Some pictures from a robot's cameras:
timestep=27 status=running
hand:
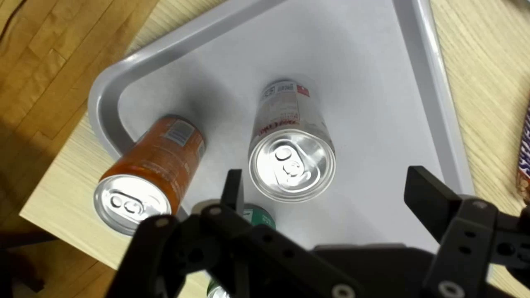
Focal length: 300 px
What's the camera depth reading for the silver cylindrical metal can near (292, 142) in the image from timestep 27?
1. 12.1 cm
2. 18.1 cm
2
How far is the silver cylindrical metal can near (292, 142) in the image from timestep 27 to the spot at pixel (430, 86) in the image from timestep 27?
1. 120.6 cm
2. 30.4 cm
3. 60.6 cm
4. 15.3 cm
4
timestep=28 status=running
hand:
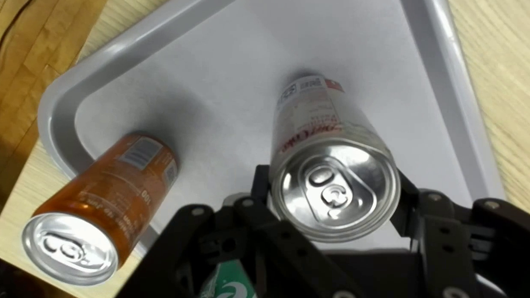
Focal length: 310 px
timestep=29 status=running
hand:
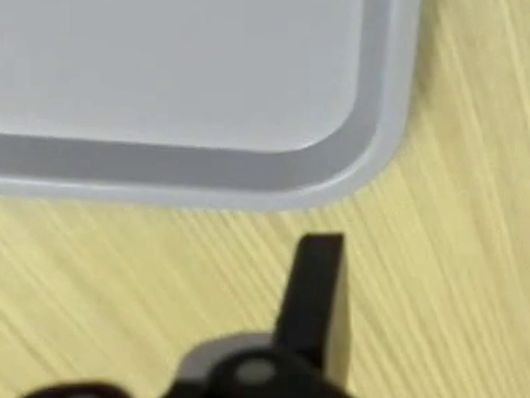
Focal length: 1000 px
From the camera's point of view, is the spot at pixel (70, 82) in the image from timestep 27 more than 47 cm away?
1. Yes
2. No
1
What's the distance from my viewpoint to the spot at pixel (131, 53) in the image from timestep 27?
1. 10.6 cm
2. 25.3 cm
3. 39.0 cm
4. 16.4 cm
2
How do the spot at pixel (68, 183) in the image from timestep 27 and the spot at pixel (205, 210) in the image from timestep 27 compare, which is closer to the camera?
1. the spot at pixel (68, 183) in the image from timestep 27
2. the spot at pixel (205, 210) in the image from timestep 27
2
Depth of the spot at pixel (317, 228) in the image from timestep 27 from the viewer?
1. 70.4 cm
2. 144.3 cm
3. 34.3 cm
3
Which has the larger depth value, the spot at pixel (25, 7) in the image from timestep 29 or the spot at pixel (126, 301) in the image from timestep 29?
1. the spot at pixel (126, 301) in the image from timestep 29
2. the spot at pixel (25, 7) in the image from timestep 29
1
